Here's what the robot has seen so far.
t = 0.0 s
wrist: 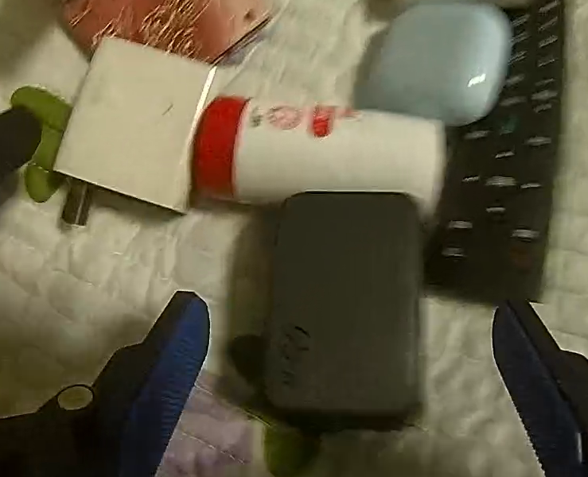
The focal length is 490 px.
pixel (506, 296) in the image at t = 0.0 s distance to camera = 14 cm
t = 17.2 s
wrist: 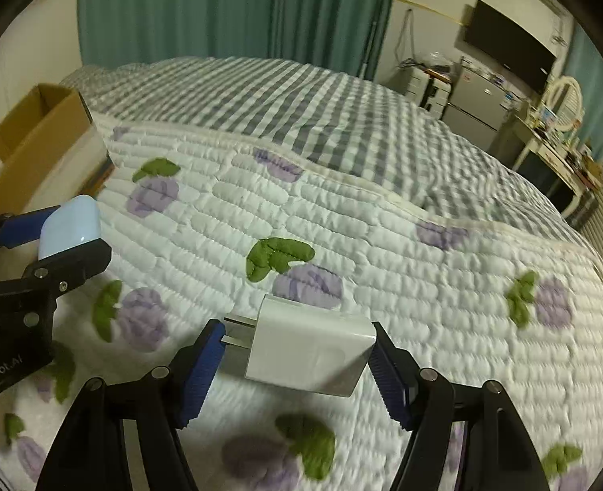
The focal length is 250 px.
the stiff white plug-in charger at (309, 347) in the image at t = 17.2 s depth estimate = 10 cm
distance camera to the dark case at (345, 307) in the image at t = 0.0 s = 13 cm
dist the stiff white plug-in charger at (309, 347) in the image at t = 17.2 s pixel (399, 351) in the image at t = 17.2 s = 4 cm
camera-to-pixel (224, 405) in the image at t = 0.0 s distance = 14 cm
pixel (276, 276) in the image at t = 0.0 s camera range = 13 cm
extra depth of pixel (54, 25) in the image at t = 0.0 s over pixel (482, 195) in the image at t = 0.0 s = 3 cm
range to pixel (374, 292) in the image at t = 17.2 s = 16 cm
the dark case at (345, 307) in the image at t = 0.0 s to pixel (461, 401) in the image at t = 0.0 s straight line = 5 cm
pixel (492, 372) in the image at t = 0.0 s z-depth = 14 cm
